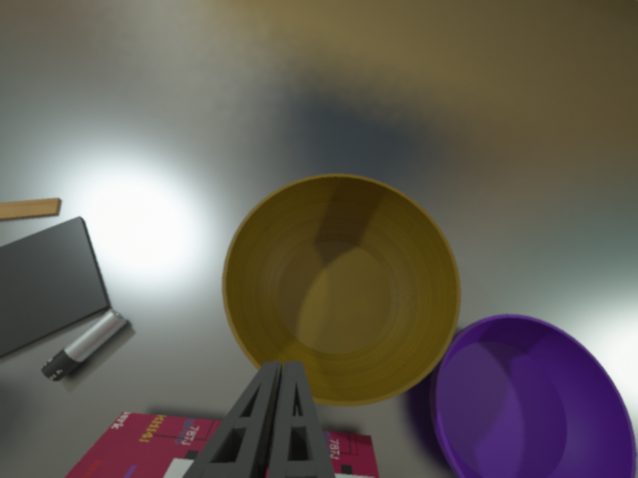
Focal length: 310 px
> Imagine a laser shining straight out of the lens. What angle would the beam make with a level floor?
66°.
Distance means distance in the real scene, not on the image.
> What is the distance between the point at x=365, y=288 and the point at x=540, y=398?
14 cm.
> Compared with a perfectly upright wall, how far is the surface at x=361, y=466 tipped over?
32°.
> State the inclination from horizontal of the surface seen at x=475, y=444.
0°.
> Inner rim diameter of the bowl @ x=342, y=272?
14 cm.
